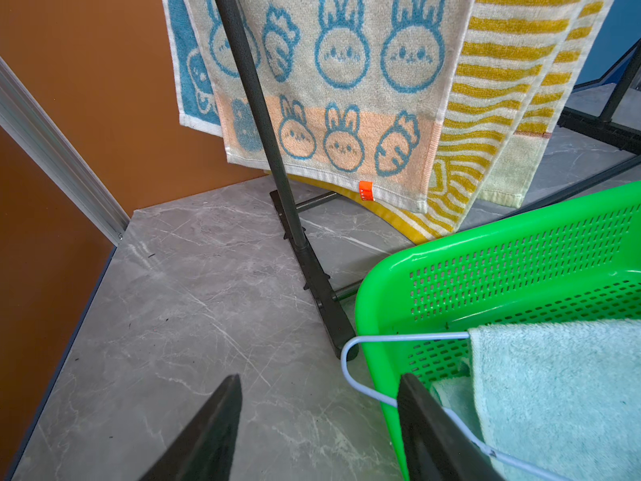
i need the depth for the pale blue-green towel located at <595, 396>
Reply in plain English.

20.1 cm.

i need the depth for the bunny towel located at <355, 62>
Reply in plain English.

22.9 cm.

In this picture, the pale blue-green towel located at <595, 396> is left of the gripper or right? Reply in plain English.

Pretty sure it's right.

From the jaws, how far left or right is the bunny towel located at <355, 62>? Reply in plain English.

My estimate is 2.8 cm to the right.

